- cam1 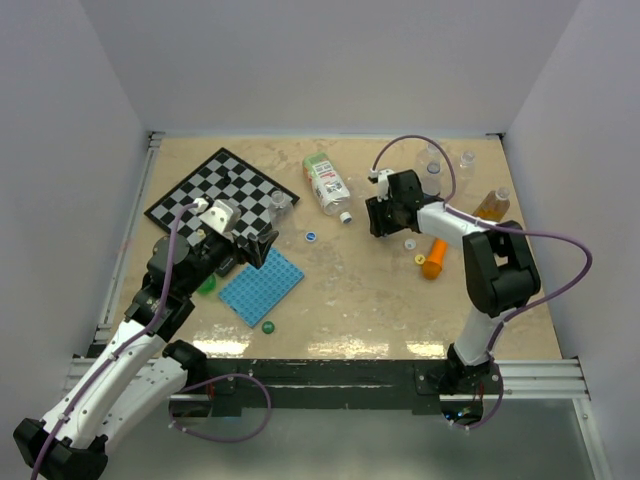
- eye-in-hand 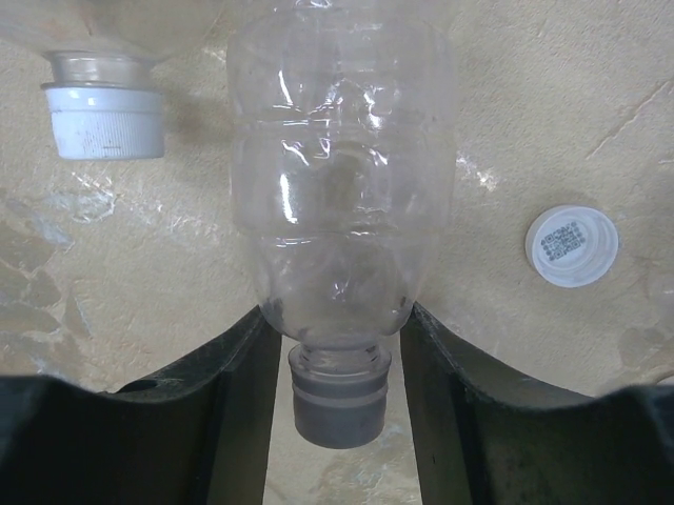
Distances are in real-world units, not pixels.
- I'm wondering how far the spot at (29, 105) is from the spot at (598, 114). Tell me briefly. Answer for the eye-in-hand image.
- My estimate is 220 millimetres.
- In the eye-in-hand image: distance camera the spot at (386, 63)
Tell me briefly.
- Approximately 104 millimetres.
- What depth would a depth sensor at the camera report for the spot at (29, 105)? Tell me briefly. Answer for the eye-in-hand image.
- It's roughly 164 millimetres from the lens.
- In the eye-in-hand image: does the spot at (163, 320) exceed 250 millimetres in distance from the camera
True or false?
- false
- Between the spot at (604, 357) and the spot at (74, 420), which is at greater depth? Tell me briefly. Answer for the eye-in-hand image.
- The spot at (604, 357) is farther.
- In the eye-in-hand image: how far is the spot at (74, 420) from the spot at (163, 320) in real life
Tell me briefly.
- The distance is about 154 millimetres.
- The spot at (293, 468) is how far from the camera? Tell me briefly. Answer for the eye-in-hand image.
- The camera is 199 millimetres from the spot at (293, 468).
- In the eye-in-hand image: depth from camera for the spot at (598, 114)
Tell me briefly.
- 151 millimetres.
